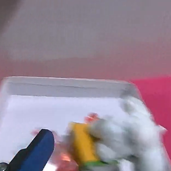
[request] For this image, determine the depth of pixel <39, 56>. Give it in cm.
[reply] about 32.5 cm
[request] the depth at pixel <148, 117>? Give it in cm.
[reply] about 21.9 cm
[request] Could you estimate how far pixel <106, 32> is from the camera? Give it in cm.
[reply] about 32.1 cm
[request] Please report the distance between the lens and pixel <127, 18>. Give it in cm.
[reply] about 31.0 cm
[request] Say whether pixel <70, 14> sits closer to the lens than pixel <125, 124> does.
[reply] no
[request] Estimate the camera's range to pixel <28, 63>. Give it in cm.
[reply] about 32.7 cm
